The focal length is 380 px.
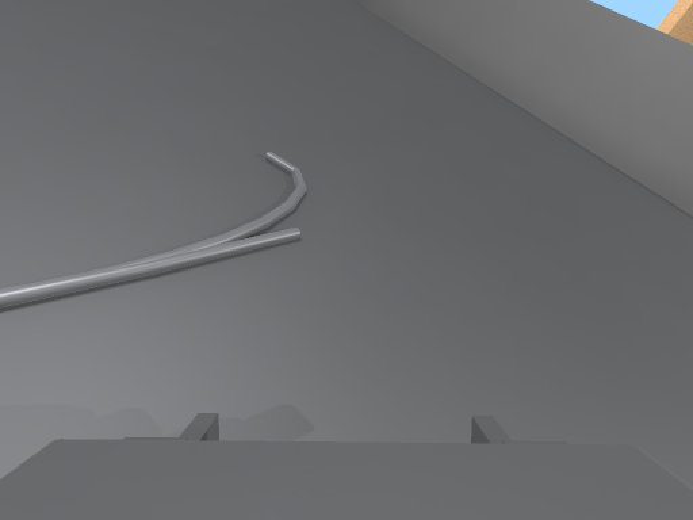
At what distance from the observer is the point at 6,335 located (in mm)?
141

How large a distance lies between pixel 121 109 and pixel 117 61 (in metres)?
0.078

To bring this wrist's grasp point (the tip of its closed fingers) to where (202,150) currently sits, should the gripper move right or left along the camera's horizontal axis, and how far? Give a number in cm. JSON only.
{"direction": "left", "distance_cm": 9.7}

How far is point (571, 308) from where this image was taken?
10.32 inches

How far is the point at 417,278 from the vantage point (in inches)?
9.22

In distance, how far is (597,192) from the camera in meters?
0.436

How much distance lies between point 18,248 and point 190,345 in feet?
0.290

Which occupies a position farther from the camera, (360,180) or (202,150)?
(360,180)

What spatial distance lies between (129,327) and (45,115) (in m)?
0.169

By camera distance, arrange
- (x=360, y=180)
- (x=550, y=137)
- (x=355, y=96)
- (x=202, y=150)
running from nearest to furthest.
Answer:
1. (x=202, y=150)
2. (x=360, y=180)
3. (x=355, y=96)
4. (x=550, y=137)

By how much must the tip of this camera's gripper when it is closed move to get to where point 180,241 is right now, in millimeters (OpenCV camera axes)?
(-85, -64, 73)

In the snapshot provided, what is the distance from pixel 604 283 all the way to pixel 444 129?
0.230m

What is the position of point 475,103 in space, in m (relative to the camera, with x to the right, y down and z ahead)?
(0.183, -0.221, 0.539)

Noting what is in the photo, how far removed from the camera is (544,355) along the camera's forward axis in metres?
0.221

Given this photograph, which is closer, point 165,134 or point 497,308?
point 497,308

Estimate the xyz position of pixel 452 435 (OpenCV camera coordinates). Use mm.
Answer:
(47, 77, 167)

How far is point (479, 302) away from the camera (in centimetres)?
23.6

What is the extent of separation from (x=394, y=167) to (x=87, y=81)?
23.9cm

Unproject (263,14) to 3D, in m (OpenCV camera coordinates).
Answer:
(-0.115, -0.340, 0.528)

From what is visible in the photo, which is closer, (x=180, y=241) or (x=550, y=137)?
(x=180, y=241)

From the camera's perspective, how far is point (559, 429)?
187mm

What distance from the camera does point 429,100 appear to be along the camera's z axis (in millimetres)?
484

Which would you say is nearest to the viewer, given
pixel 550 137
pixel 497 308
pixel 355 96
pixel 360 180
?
pixel 497 308

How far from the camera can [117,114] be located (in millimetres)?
258

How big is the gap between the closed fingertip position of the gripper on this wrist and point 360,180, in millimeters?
206

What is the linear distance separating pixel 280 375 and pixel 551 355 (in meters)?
0.160
